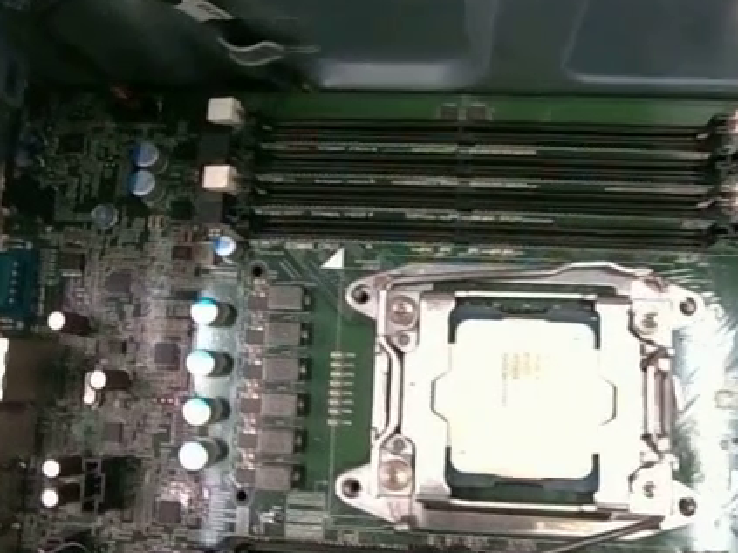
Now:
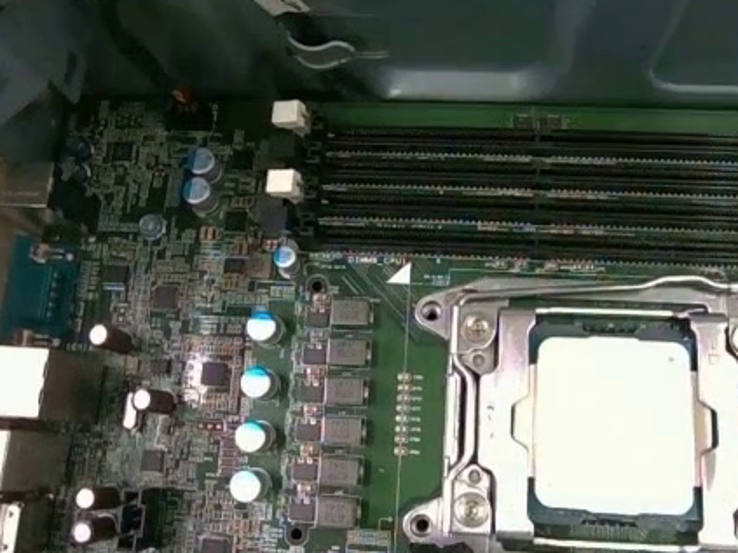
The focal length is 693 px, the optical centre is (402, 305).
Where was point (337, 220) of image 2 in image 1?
[275, 209]
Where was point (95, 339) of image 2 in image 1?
[53, 325]
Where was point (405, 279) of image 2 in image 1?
[338, 264]
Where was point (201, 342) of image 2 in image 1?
[152, 324]
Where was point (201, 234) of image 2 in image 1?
[149, 223]
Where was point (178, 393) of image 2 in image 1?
[133, 371]
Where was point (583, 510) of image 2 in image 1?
[494, 474]
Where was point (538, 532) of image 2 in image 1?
[454, 494]
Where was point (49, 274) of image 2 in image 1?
[10, 263]
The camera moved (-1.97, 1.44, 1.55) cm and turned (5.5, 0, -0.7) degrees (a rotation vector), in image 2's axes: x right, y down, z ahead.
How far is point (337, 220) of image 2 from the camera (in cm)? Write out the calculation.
In image 1: (275, 209)
Lens distortion: small
Without the rotation = (275, 209) rotated by (-5.5, 0, 0.7) degrees = (277, 275)
Shift in x = 277 - 337 = -60 px
Pixels from centre = 277 - 402 = -125 px
Depth = (focal length * move right - pixels from centre * move ahead) / shift = (693 * (-1.97) - (-125) * 1.55) / (-60) = (-1365.21 - (-193.75)) / (-60) = -1171.46 / (-60) = 19.5 cm
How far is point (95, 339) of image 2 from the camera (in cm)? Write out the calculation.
In image 1: (53, 325)
Lens distortion: small
Without the rotation = (53, 325) rotated by (-5.5, 0, 0.7) degrees = (50, 388)
Shift in y = 388 - 339 = 49 px
Pixels from centre = 388 - 305 = 83 px
Depth = (focal length * move down - pixels from centre * move ahead) / shift = (693 * 1.44 - 83 * 1.55) / 49 = (997.92 - 128.65) / 49 = 869.27 / 49 = 17.7 cm
